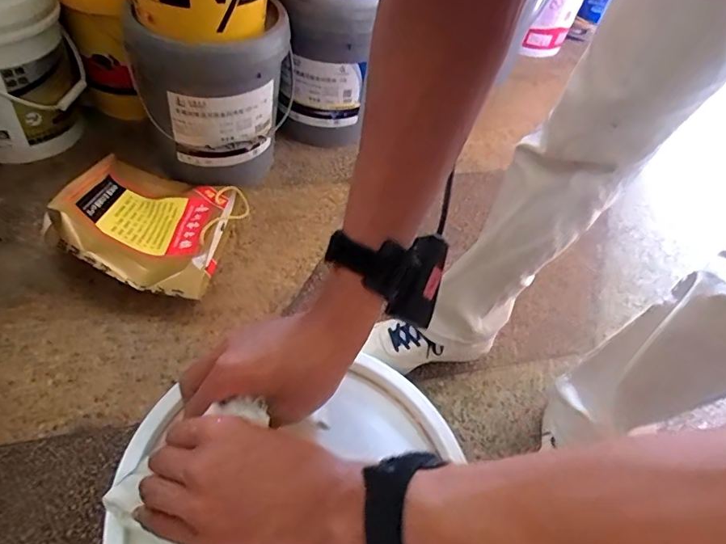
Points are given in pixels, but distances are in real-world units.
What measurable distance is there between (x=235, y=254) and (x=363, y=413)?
555 millimetres

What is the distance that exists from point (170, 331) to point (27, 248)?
0.335m

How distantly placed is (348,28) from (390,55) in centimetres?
77.3

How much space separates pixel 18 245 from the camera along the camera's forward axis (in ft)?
2.804

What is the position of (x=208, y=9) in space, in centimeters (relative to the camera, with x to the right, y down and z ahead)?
(-24.7, -41.6, 73.8)

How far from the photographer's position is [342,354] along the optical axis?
33.5cm

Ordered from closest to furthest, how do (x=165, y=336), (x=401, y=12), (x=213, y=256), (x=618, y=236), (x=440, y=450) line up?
1. (x=401, y=12)
2. (x=440, y=450)
3. (x=165, y=336)
4. (x=213, y=256)
5. (x=618, y=236)

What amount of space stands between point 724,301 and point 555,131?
235 mm

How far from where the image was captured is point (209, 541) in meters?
0.267

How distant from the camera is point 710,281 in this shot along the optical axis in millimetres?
527

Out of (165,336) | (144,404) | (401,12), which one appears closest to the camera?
(401,12)

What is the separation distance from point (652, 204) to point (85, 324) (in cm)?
122.3

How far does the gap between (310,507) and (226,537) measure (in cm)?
5.0

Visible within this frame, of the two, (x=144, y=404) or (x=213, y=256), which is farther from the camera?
(x=213, y=256)

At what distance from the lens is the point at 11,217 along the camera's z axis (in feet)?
2.889

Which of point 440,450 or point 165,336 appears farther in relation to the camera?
point 165,336

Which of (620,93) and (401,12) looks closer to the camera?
(401,12)

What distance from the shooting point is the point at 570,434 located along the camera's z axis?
66.8 cm

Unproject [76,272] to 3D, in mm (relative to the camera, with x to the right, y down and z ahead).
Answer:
(-511, 0, 815)

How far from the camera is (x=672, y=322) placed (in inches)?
21.98

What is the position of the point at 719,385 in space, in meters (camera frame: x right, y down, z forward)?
(0.379, 0.121, 0.558)

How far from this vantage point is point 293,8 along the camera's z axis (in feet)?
3.124

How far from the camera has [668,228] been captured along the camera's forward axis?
45.02 inches
